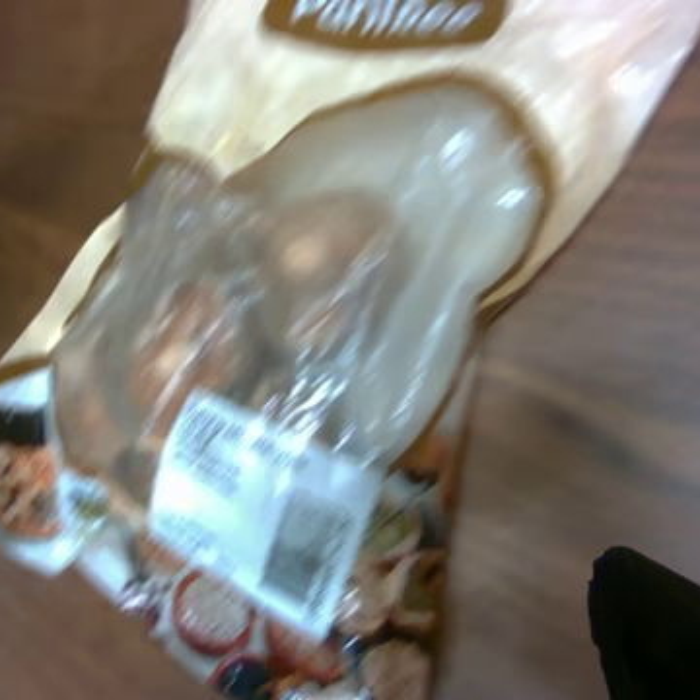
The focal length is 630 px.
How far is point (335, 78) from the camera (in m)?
0.17
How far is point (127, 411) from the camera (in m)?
0.16
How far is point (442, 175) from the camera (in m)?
0.15
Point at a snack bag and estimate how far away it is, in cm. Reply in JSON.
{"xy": [393, 137], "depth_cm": 15.7}
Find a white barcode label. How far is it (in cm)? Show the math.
Position in the image: (263, 502)
Edge pixels: (160, 464), (353, 559)
Span in pixels = √((353 − 160)² + (559 − 464)²) = 215 px
Physical span ≈ 5.0 cm
Distance = focal length × physical span / span in pixels = 630 × 5.0 / 215 = 14.7 cm
